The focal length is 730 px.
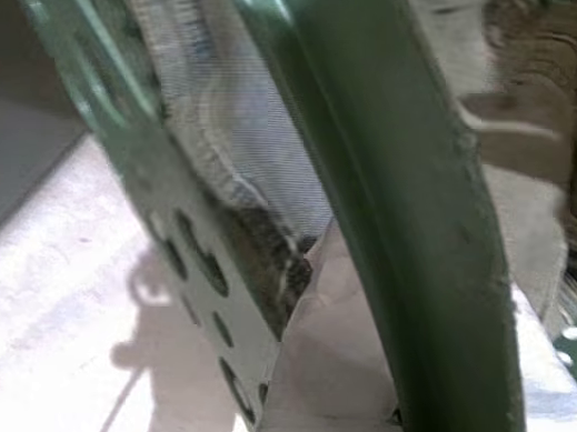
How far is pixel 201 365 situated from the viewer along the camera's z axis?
0.722m

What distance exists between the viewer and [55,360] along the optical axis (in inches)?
28.15

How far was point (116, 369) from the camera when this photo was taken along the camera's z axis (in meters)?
0.717

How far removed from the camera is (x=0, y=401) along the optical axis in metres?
0.701

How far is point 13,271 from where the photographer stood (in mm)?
732

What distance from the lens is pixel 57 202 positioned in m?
0.751

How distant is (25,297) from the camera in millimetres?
727
